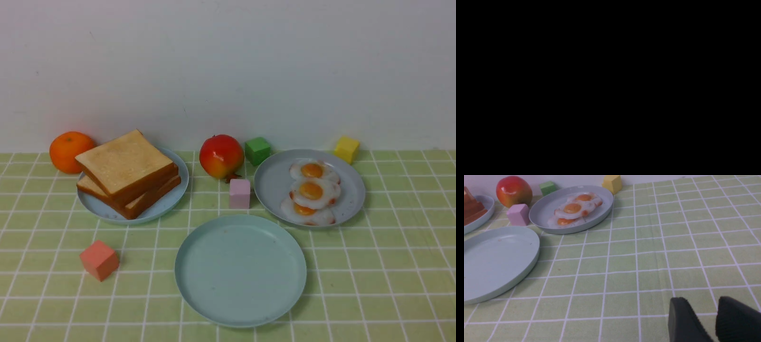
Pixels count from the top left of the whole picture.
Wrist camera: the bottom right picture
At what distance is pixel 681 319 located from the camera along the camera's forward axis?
0.091m

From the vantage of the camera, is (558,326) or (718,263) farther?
(718,263)

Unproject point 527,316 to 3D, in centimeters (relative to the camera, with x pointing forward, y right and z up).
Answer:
(28.7, -12.1, -7.4)

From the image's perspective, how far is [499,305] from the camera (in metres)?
0.308

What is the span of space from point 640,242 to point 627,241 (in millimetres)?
23

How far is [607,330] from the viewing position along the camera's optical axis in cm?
25.6

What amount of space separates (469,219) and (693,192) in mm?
511

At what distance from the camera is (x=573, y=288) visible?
0.313 meters

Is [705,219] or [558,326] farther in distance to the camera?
[705,219]

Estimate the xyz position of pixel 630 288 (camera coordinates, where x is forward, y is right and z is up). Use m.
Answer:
(0.300, 0.019, -0.037)

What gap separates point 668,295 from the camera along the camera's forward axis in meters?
0.282

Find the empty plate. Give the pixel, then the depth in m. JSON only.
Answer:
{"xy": [494, 261], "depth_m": 0.384}

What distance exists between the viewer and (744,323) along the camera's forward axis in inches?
3.37

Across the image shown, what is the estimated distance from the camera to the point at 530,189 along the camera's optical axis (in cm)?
51.4

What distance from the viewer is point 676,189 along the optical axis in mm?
498

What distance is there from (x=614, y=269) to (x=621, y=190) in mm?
279

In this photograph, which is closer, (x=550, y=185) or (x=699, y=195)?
(x=699, y=195)

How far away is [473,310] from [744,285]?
380 mm
